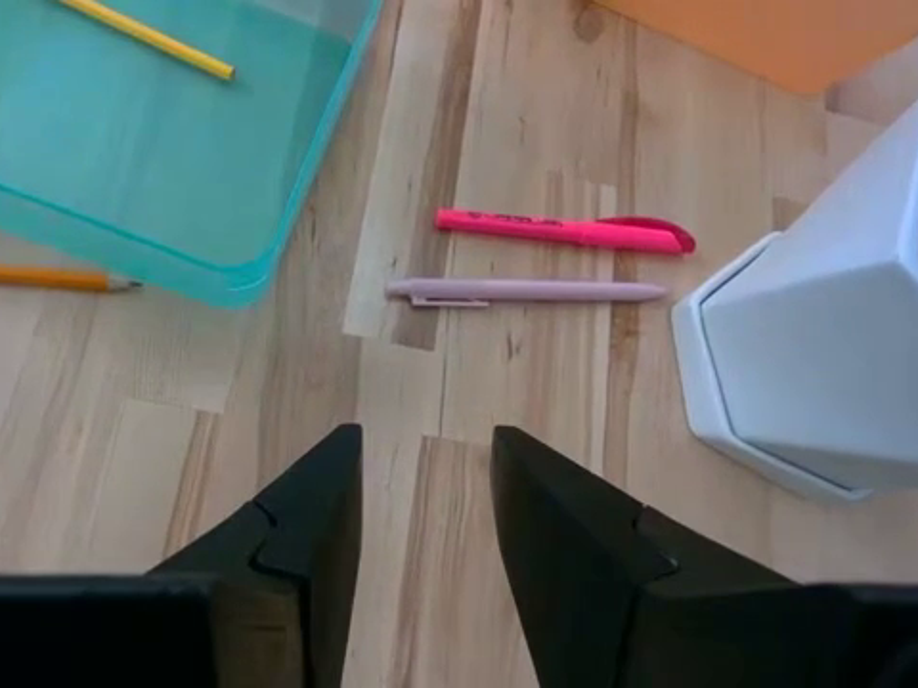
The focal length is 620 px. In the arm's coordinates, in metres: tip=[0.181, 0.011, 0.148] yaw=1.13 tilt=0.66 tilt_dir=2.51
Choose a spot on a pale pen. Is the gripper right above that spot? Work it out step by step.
Pale pen: at (524, 293)
Where the gripper would land: (349, 505)
Gap right in the picture ≈ 0.086 m
Gap up in the picture ≈ 0.102 m
Picture right, in the arm's axes = (cos(yaw), sin(yaw)) = (cos(1.13), sin(1.13)) = (0.427, 0.904)
Picture up, in the arm's axes = (-sin(yaw), cos(yaw)) = (-0.904, 0.427)
Move = gap right × picture right + gap up × picture up = 0.086 × (0.427, 0.904) + 0.102 × (-0.904, 0.427) = (-0.055, 0.121) m
Target = tip + move = (0.181, 0.011) + (-0.055, 0.121) = (0.126, 0.132) m
Distance to move = √((-0.055)² + 0.121²) = 0.133 m
Lined up (within 0.02 m)? 0.133 ≥ 0.02, so no
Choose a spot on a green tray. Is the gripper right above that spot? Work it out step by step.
Green tray: at (92, 153)
Where the gripper would land: (349, 505)
Gap right in the picture ≈ -0.126 m
Gap up in the picture ≈ 0.162 m
Picture right, in the arm's axes = (cos(yaw), sin(yaw)) = (cos(1.13), sin(1.13)) = (0.427, 0.904)
Picture up, in the arm's axes = (-sin(yaw), cos(yaw)) = (-0.904, 0.427)
Move = gap right × picture right + gap up × picture up = -0.126 × (0.427, 0.904) + 0.162 × (-0.904, 0.427) = (-0.200, -0.045) m
Target = tip + move = (0.181, 0.011) + (-0.200, -0.045) = (-0.019, -0.034) m
Distance to move = √((-0.200)² + (-0.045)²) = 0.205 m
Lined up (within 0.02 m)? 0.205 ≥ 0.02, so no
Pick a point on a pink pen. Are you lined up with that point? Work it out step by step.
Pink pen: at (567, 230)
Where the gripper would land: (349, 505)
Gap right in the picture ≈ 0.108 m
Gap up in the picture ≈ 0.136 m
Picture right, in the arm's axes = (cos(yaw), sin(yaw)) = (cos(1.13), sin(1.13)) = (0.427, 0.904)
Picture up, in the arm's axes = (-sin(yaw), cos(yaw)) = (-0.904, 0.427)
Move = gap right × picture right + gap up × picture up = 0.108 × (0.427, 0.904) + 0.136 × (-0.904, 0.427) = (-0.077, 0.156) m
Target = tip + move = (0.181, 0.011) + (-0.077, 0.156) = (0.104, 0.167) m
Distance to move = √((-0.077)² + 0.156²) = 0.174 m
Lined up (within 0.02 m)? 0.174 ≥ 0.02, so no
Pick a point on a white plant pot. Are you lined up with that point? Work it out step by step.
White plant pot: at (836, 364)
Where the gripper would land: (349, 505)
Gap right in the picture ≈ 0.162 m
Gap up in the picture ≈ 0.044 m
Picture right, in the arm's axes = (cos(yaw), sin(yaw)) = (cos(1.13), sin(1.13)) = (0.427, 0.904)
Picture up, in the arm's axes = (-sin(yaw), cos(yaw)) = (-0.904, 0.427)
Move = gap right × picture right + gap up × picture up = 0.162 × (0.427, 0.904) + 0.044 × (-0.904, 0.427) = (0.029, 0.165) m
Target = tip + move = (0.181, 0.011) + (0.029, 0.165) = (0.210, 0.176) m
Distance to move = √(0.029² + 0.165²) = 0.168 m
Lined up (within 0.02 m)? 0.168 ≥ 0.02, so no
